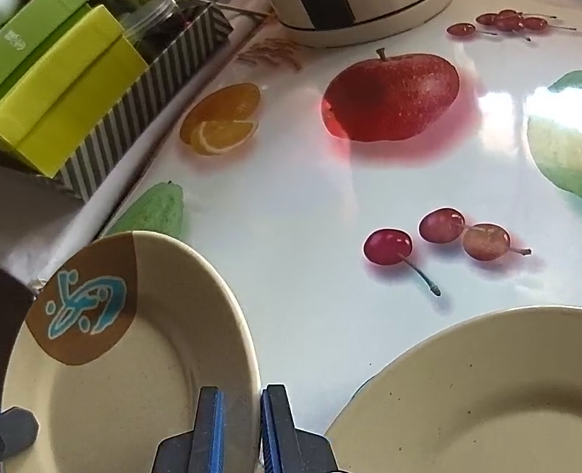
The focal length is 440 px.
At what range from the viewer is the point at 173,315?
149 millimetres

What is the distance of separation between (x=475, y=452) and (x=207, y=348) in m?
0.093

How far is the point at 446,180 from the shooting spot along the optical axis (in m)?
0.186

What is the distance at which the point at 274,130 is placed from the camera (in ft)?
0.848

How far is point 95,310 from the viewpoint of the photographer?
17.0cm

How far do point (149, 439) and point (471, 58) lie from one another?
0.833 feet

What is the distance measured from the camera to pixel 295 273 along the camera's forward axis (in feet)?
0.632

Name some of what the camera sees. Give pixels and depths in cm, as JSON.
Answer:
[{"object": "glossy desk", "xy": [306, 229], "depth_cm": 20.4}]

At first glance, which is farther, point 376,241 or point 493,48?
point 493,48

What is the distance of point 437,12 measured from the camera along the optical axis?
0.266m

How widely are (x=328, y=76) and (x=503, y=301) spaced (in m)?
0.184

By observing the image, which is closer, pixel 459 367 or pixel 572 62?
pixel 459 367

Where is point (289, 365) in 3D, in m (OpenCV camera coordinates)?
(0.000, 0.051, 0.168)

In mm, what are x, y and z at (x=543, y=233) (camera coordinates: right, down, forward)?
(101, -4, 153)

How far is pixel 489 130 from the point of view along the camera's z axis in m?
0.192

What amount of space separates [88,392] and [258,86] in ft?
0.753

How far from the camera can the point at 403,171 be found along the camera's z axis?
0.200 m

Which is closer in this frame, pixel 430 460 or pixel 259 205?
pixel 430 460
